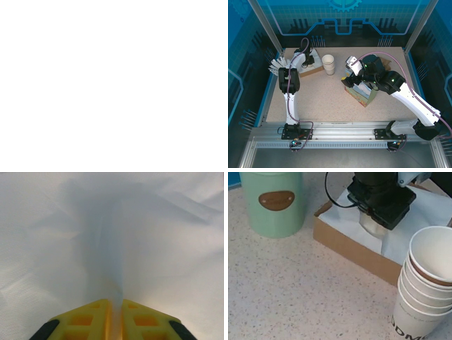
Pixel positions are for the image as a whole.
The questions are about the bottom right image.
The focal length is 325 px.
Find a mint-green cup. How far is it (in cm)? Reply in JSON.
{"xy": [276, 199], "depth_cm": 53.0}
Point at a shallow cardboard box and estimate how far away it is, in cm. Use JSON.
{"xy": [350, 243], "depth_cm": 56.0}
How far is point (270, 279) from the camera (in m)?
0.548
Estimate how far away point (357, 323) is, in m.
0.524
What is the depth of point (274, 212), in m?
0.550
